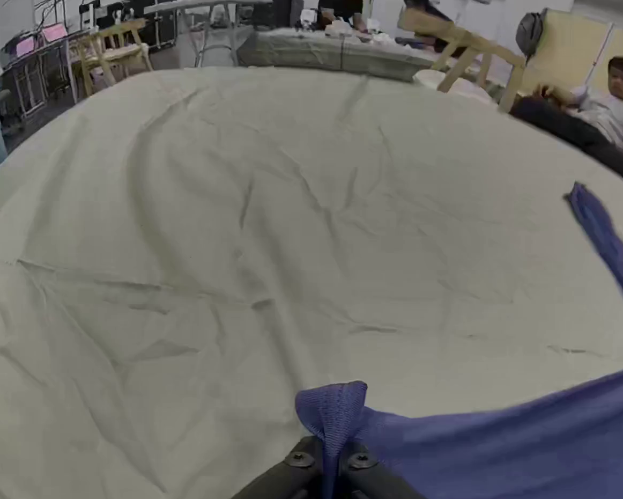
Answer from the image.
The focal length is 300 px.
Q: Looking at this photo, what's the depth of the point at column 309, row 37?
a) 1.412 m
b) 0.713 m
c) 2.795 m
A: a)
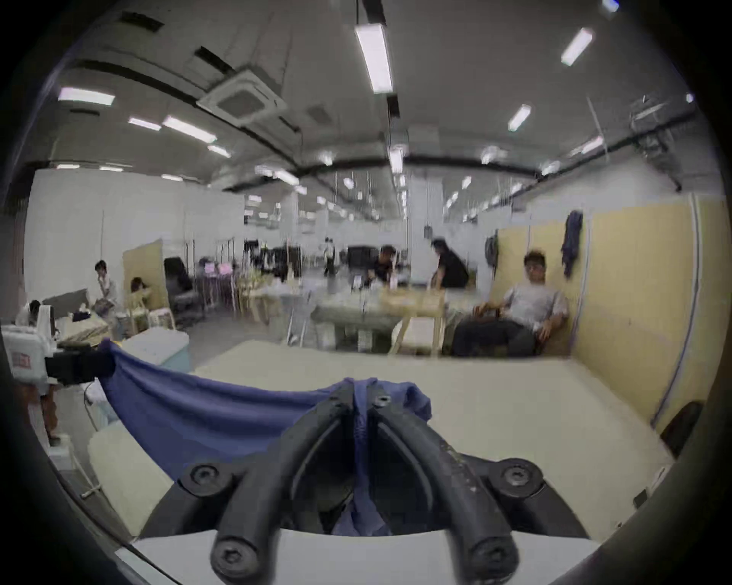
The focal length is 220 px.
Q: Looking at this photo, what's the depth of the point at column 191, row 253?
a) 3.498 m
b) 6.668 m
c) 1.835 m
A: a)
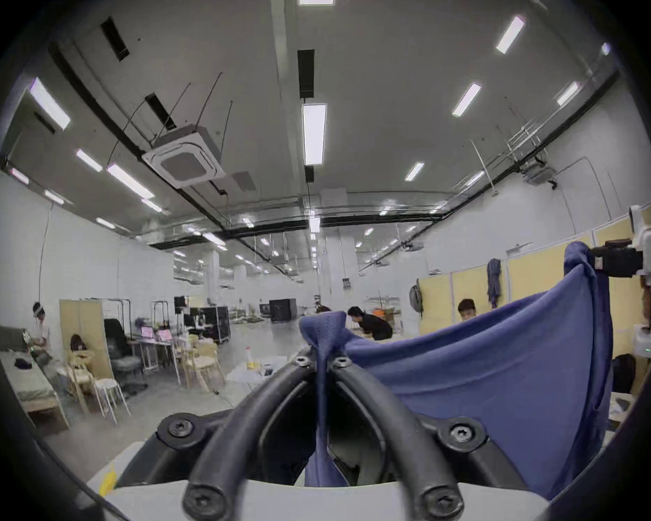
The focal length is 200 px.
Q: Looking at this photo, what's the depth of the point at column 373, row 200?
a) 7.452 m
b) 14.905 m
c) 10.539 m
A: a)
